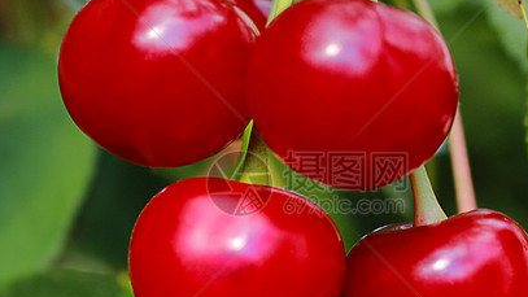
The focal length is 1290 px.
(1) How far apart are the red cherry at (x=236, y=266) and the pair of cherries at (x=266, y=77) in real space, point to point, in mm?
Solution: 18
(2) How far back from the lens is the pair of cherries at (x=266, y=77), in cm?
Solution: 12.0
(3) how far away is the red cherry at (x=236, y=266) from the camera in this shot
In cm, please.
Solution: 12.1
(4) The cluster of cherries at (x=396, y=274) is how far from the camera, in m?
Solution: 0.131
